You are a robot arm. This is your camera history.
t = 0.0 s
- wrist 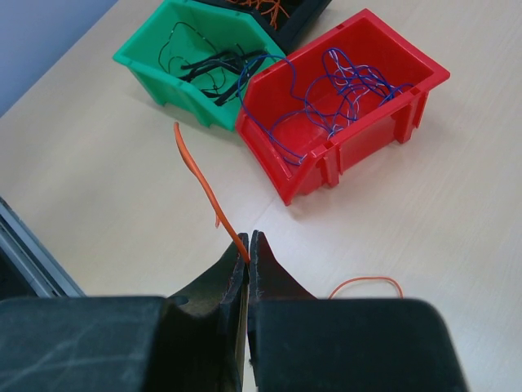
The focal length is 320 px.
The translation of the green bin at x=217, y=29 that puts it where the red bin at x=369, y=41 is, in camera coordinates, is 167 mm right, 55 mm down and 81 mm back.
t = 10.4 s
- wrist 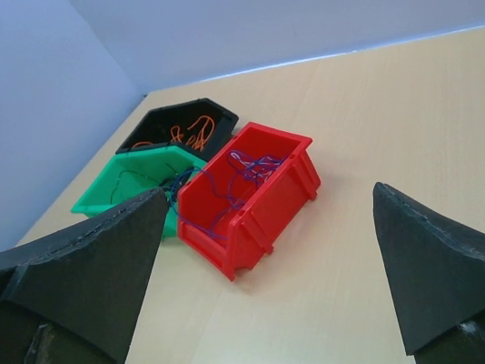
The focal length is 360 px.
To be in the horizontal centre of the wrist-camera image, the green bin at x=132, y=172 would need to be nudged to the right.
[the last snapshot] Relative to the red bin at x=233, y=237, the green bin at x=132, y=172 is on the left in the image.
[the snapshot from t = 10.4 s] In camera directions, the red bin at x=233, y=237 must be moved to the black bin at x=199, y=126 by 99 mm left, 134 mm up and 273 mm forward.
